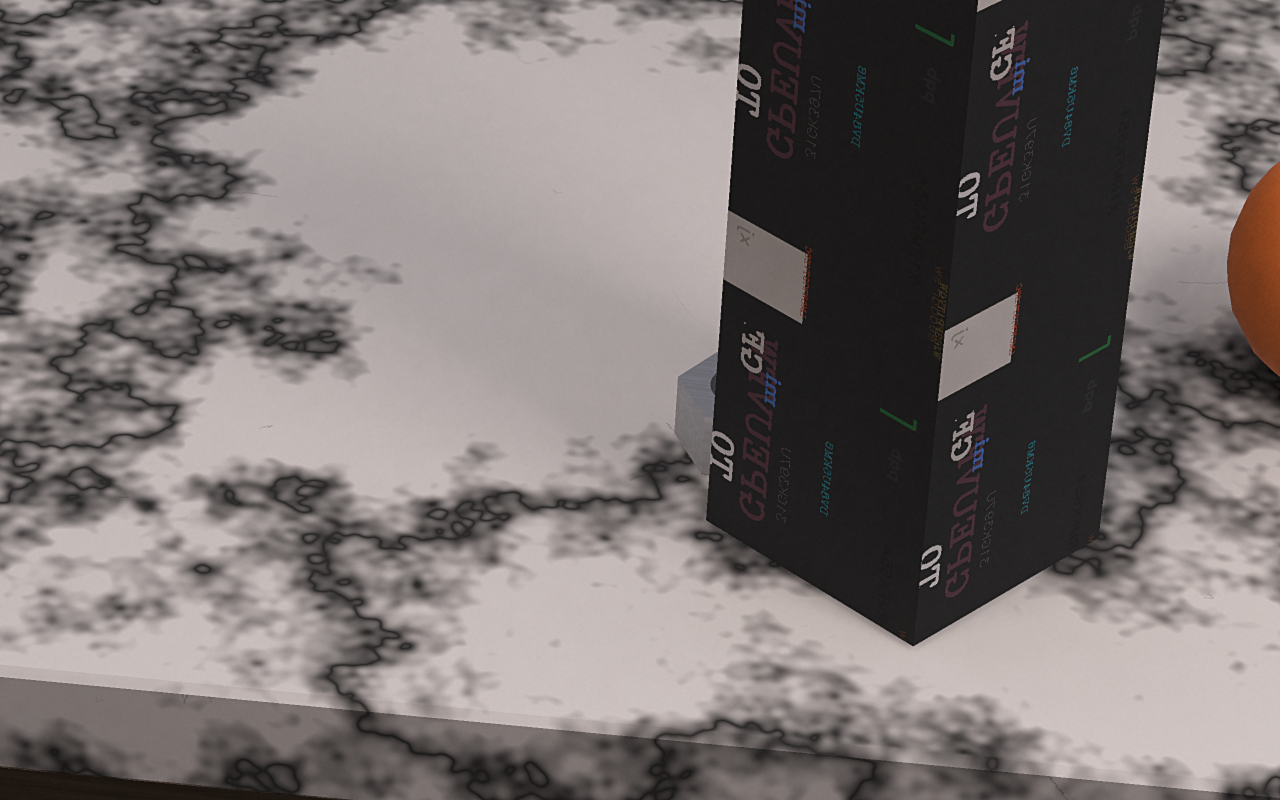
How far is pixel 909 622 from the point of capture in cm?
118.1

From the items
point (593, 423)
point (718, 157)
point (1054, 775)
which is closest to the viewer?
point (1054, 775)

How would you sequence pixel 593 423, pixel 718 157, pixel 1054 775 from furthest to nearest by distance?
pixel 718 157
pixel 593 423
pixel 1054 775

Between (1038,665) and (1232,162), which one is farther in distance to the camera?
(1232,162)

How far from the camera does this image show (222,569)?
1197mm

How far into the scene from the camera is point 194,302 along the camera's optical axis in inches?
50.89

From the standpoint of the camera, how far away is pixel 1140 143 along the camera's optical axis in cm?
116.0

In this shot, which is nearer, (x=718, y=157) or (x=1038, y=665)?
(x=1038, y=665)

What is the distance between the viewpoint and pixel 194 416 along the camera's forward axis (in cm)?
125.0

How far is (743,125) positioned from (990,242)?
0.067 meters

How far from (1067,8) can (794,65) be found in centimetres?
6.5

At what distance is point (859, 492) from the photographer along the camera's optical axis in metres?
1.177

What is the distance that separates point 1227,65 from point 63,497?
1.262ft

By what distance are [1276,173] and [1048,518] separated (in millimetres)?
122

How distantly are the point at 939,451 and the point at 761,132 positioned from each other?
83 millimetres

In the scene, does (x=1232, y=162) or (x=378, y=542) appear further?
(x=1232, y=162)

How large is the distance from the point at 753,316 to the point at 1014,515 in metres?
0.078

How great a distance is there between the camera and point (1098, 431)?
3.945 feet

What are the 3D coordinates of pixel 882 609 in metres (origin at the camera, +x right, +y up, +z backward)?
(0.057, -0.049, -1.187)

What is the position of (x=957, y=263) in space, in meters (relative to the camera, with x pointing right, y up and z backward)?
(0.071, 0.030, -1.126)

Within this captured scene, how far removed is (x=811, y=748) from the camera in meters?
1.152

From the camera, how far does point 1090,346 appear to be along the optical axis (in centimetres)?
118.3

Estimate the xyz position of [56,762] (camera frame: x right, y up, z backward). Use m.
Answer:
(-0.135, -0.084, -1.173)
